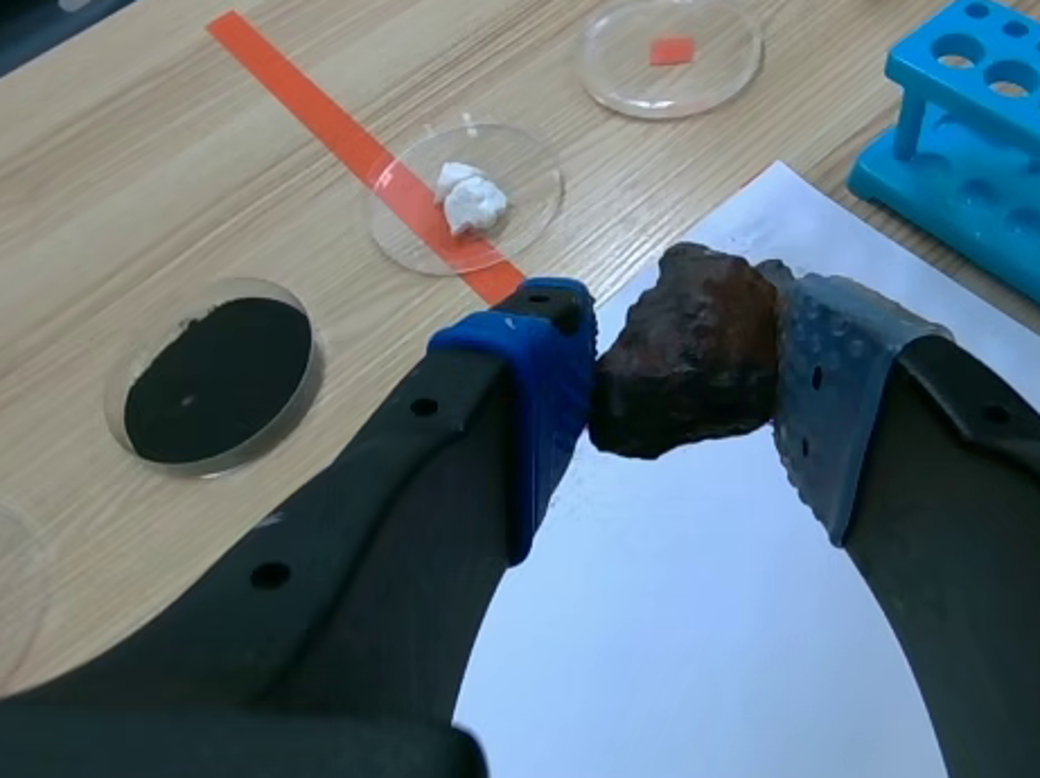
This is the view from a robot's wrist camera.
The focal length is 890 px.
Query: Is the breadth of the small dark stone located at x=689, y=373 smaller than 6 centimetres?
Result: yes
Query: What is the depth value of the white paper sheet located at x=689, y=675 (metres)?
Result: 0.278 metres
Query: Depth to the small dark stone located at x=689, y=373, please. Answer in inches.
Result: 5.3 inches
